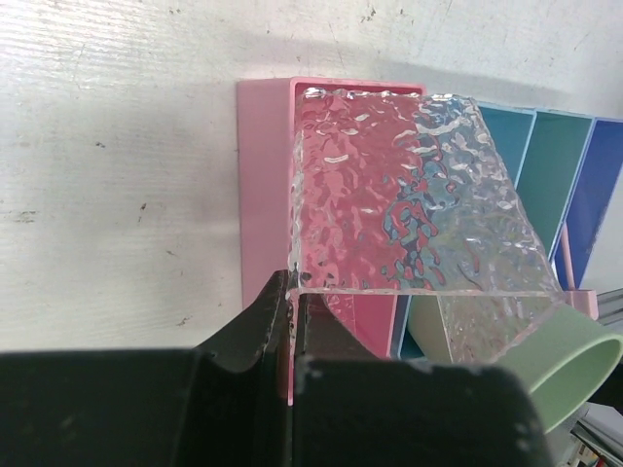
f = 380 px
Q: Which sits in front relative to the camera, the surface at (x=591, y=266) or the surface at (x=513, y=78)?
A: surface at (x=513, y=78)
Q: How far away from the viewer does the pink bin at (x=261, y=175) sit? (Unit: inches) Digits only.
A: 7.8
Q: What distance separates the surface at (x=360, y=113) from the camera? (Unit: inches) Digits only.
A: 6.1
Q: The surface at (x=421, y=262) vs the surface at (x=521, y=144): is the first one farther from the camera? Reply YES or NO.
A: NO.
